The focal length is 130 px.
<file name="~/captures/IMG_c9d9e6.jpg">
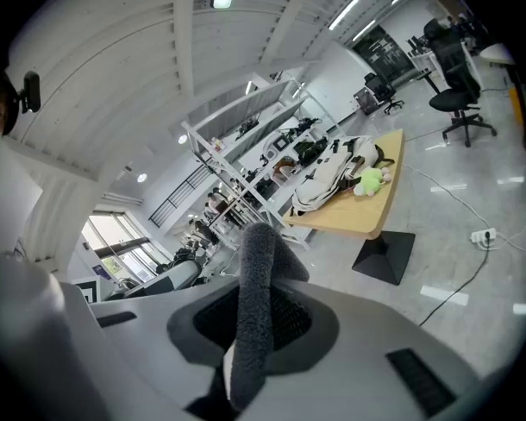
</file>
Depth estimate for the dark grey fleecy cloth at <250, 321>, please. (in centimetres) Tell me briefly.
6.6 cm or so.
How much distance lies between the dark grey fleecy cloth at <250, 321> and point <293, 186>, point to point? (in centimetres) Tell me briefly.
156.0 cm
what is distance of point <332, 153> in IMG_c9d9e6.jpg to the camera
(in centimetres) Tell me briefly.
Depth: 64.1 cm.
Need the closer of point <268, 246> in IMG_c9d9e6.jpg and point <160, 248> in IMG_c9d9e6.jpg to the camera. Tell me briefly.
point <268, 246> in IMG_c9d9e6.jpg
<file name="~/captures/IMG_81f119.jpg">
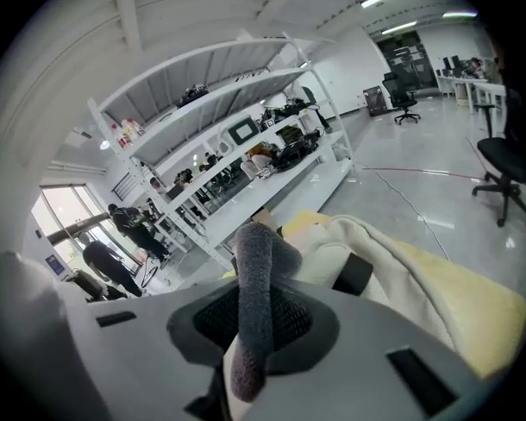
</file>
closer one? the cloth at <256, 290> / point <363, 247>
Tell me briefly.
The cloth at <256, 290> is in front.
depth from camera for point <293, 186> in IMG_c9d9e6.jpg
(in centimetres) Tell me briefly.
The camera is 153.9 cm from point <293, 186> in IMG_c9d9e6.jpg.
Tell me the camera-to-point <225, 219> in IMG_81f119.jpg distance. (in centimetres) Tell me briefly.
About 104.0 cm from the camera.
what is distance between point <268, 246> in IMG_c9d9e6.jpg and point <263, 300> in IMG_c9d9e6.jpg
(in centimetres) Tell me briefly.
Roughly 3.8 cm.
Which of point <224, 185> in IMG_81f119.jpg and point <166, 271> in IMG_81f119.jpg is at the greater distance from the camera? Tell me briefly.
Point <224, 185> in IMG_81f119.jpg is more distant.
